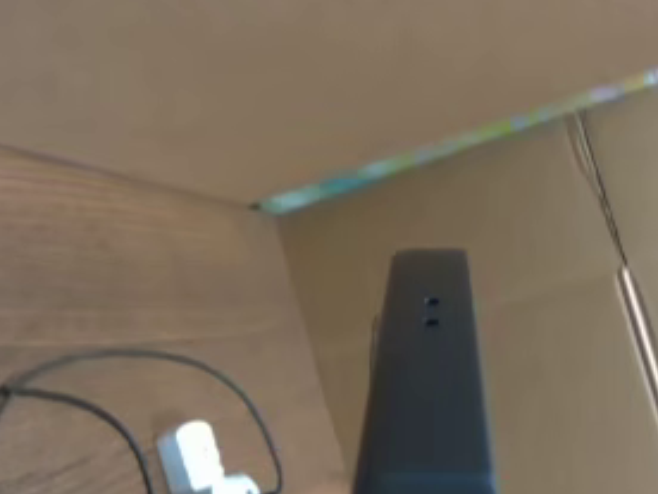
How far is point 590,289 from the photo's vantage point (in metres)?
0.963

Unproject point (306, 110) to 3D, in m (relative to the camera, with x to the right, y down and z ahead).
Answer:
(-0.019, -0.132, 0.781)

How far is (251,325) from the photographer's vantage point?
0.958 m

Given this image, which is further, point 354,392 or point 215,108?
point 354,392

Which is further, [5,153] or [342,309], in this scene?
[342,309]

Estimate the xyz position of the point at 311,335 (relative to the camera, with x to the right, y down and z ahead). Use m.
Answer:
(-0.022, 0.125, 1.098)

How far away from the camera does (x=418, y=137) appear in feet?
3.145

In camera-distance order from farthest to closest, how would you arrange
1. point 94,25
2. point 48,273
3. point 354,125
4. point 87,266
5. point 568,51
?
point 354,125 > point 568,51 > point 87,266 > point 48,273 > point 94,25

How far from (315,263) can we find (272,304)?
10.2cm

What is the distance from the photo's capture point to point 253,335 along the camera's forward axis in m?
0.955

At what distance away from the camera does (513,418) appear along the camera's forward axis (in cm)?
98.5

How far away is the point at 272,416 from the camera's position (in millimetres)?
929

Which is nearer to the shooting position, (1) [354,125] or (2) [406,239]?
(1) [354,125]

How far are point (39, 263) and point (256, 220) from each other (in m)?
0.441

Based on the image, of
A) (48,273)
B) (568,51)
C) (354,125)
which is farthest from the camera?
(354,125)

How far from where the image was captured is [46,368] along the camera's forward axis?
62.4 centimetres

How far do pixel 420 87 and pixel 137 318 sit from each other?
1.171 feet

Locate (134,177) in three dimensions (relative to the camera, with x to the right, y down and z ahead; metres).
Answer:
(-0.194, -0.069, 0.832)

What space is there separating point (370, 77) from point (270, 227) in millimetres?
410

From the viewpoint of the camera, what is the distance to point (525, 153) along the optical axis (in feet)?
3.301

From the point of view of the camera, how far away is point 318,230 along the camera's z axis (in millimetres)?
1105

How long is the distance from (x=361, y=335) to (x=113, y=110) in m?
0.519

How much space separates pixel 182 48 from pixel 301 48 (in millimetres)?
98
